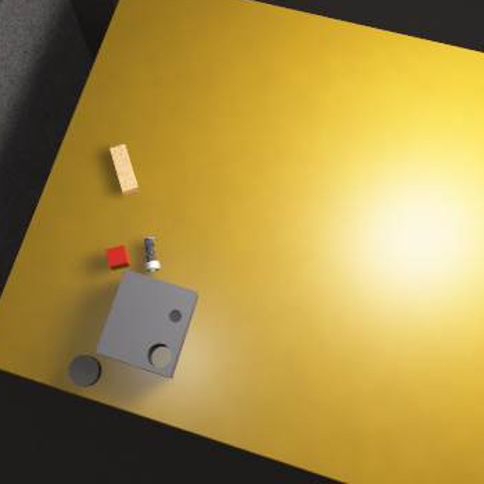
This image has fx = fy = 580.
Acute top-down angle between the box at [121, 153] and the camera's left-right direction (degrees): 71°
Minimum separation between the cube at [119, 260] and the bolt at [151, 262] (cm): 3.0 centimeters
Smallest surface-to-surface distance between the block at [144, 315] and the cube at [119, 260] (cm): 2.0 centimeters
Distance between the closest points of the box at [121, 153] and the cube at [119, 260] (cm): 11.7 centimeters
